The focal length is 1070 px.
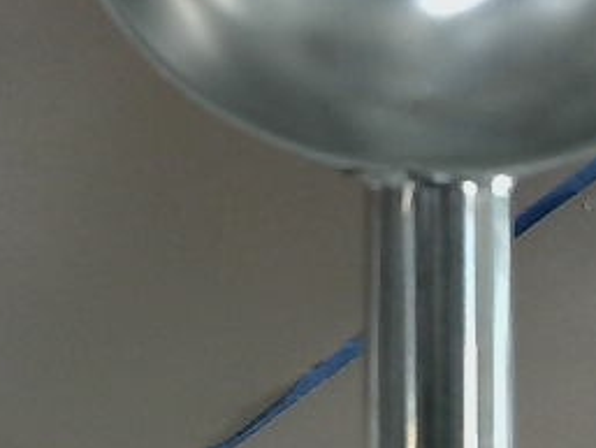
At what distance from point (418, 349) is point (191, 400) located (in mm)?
410

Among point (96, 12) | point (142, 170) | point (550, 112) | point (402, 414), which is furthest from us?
point (142, 170)

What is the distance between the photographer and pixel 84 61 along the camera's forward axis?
401 mm

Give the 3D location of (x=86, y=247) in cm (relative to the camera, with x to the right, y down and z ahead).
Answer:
(-8.8, 0.9, 45.8)

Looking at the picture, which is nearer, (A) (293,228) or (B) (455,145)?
(B) (455,145)

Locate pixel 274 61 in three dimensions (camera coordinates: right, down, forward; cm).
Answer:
(-0.3, -2.2, 14.6)

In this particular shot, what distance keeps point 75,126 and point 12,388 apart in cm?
14.8

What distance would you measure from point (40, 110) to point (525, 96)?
11.80 inches

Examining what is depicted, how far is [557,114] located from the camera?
0.14 metres

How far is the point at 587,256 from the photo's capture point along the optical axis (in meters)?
0.48

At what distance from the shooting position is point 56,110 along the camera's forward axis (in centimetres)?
41.4

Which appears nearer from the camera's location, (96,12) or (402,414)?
(402,414)

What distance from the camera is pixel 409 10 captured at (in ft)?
0.47

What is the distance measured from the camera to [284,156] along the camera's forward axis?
17.15 inches

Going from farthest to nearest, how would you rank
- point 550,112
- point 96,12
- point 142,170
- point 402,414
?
point 142,170, point 96,12, point 550,112, point 402,414

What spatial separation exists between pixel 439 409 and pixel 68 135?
12.68 inches

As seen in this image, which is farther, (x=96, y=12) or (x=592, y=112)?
(x=96, y=12)

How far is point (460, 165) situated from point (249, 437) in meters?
0.43

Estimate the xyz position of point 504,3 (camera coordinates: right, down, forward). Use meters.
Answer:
(0.029, -0.030, 0.146)

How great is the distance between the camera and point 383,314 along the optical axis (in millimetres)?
126

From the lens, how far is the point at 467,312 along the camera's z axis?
0.12m

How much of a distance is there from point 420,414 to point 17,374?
40.6cm

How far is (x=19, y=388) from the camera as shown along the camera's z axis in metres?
0.51
